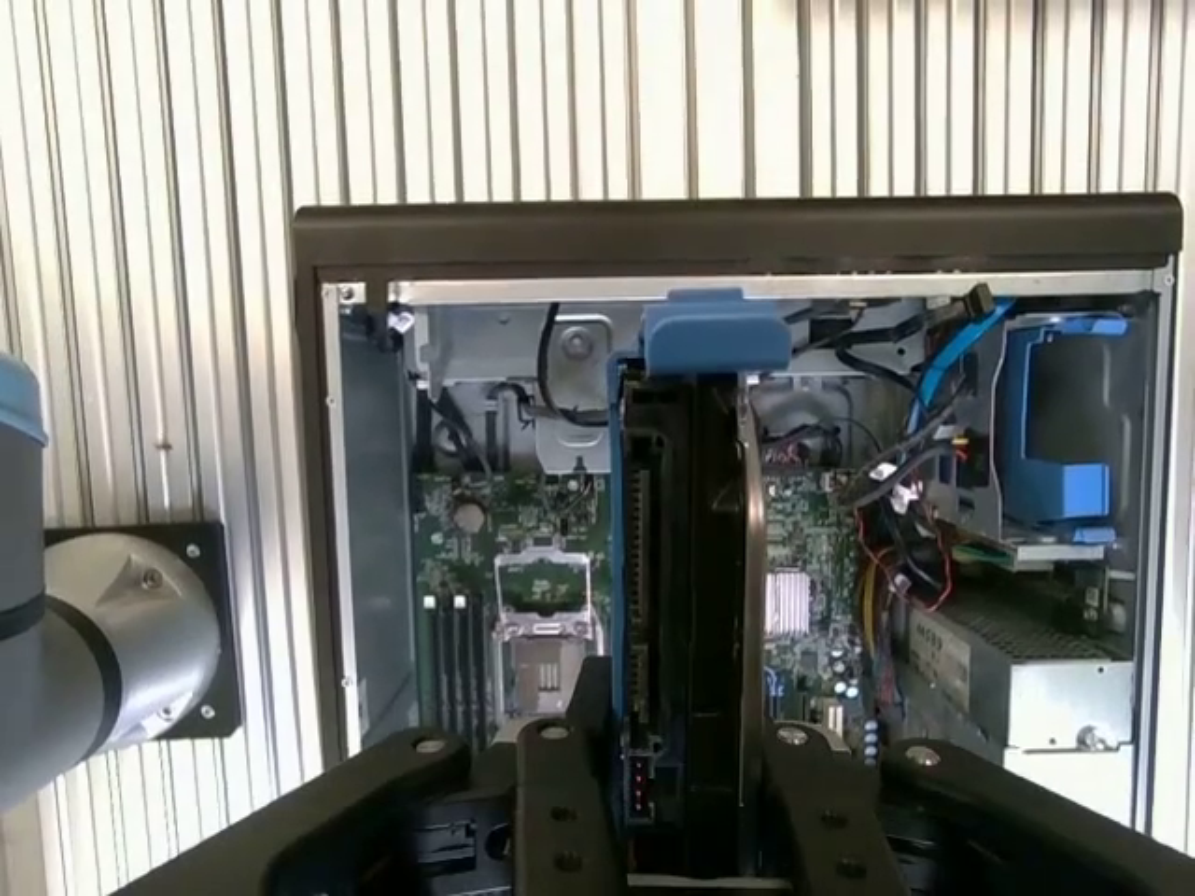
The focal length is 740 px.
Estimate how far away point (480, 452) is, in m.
0.52
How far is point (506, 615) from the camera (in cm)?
50.9
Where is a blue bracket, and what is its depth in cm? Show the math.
Location: (706, 331)
Edge pixels: (715, 290), (718, 374)
Size in the image = sqrt((718 - 715)**2 + (374 - 290)**2) = 84 px
Actual size ~ 1.3 cm
Distance from the camera = focal length * actual size / size in the image = 740 * 1.3 / 84 = 11.5 cm
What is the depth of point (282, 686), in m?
0.54
